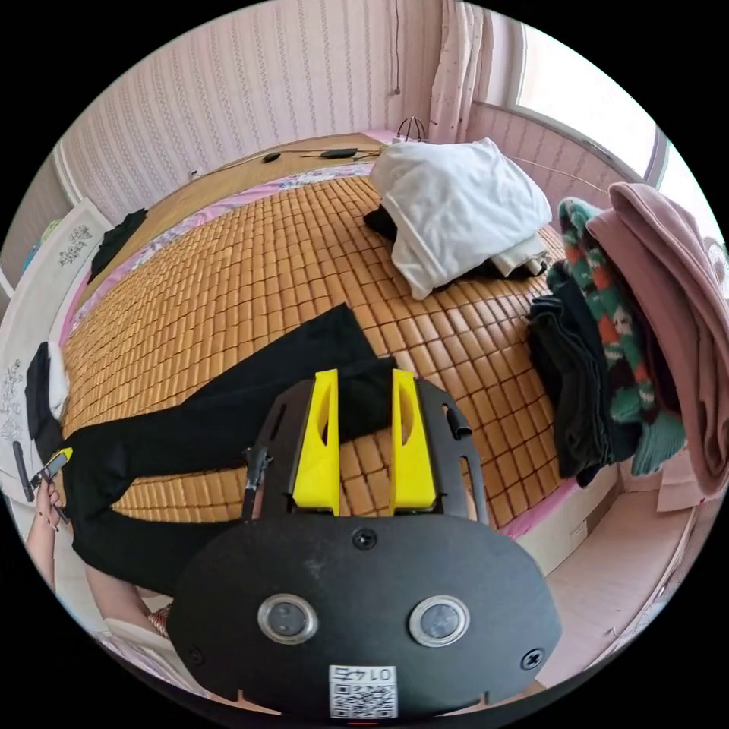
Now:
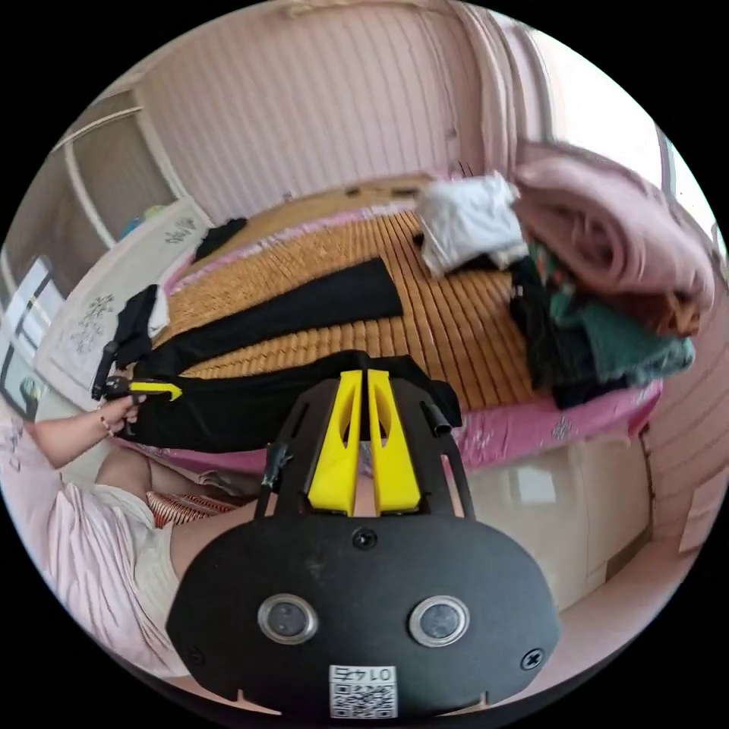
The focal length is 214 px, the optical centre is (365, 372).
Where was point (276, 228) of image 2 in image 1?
[174, 219]
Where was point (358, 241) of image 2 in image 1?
[281, 227]
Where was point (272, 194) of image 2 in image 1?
[176, 175]
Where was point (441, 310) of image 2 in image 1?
[441, 368]
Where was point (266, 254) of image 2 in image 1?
[156, 261]
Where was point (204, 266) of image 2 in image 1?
[98, 287]
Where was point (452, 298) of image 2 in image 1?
[452, 340]
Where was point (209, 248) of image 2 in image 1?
[105, 259]
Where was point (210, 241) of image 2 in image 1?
[106, 248]
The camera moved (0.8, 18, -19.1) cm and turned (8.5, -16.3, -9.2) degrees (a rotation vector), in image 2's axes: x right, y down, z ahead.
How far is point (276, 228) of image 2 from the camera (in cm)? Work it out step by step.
Same point in image 1: (174, 219)
Lens distortion: too large to triangulate
Depth by eye ≈ 102.2 cm
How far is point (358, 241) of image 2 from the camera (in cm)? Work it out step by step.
Same point in image 1: (281, 227)
Lens distortion: too large to triangulate
Depth by eye ≈ 66.5 cm
